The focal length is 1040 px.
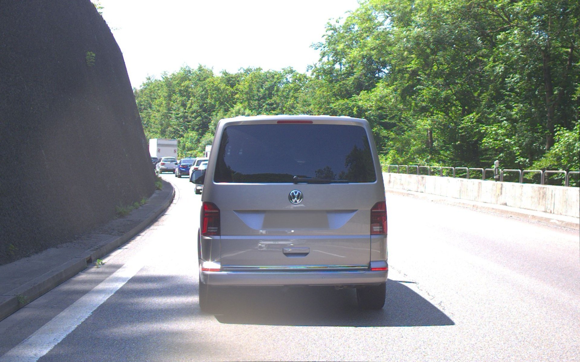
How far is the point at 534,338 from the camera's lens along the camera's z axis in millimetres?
9118

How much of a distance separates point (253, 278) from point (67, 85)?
1288cm

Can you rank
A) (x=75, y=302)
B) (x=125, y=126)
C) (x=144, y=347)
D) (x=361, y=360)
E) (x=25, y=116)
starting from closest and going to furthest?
(x=361, y=360) < (x=144, y=347) < (x=75, y=302) < (x=25, y=116) < (x=125, y=126)

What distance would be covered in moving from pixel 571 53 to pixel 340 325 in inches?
1497

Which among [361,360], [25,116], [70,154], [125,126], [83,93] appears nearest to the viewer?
[361,360]

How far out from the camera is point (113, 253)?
16706 millimetres

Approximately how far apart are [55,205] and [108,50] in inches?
638

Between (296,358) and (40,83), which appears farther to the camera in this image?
(40,83)

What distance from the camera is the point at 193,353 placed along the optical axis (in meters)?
9.02

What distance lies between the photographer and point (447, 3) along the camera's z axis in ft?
157

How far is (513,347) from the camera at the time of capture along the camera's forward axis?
8.64 m

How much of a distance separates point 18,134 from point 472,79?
153ft

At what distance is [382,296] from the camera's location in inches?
390

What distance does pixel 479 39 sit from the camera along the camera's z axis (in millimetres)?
53947

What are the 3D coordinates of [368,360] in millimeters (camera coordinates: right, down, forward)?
(629, 1418, 8057)

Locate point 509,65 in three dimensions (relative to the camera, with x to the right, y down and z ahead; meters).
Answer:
(9.95, -5.03, 46.62)

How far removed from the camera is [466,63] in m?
58.5

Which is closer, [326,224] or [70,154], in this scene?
[326,224]

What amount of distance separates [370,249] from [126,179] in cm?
1761

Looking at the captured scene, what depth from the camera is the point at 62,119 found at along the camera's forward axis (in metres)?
19.4

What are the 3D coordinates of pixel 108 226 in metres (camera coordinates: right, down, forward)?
(-3.69, 1.01, 21.31)

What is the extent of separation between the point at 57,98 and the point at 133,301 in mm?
9266
